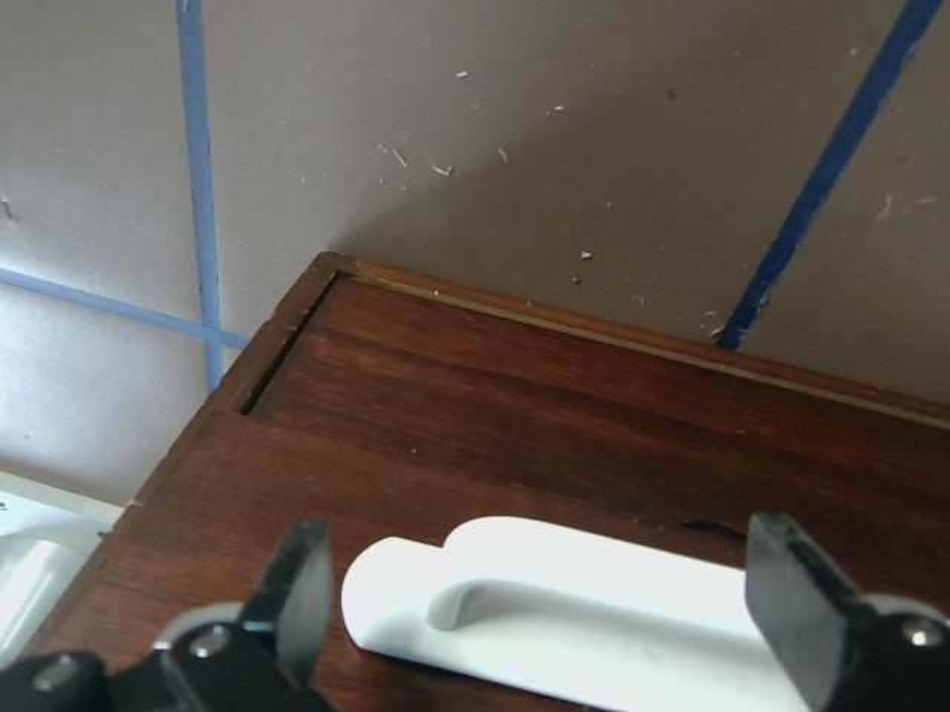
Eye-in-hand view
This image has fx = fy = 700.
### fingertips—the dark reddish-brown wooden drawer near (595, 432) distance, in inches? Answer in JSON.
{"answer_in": 3.7}

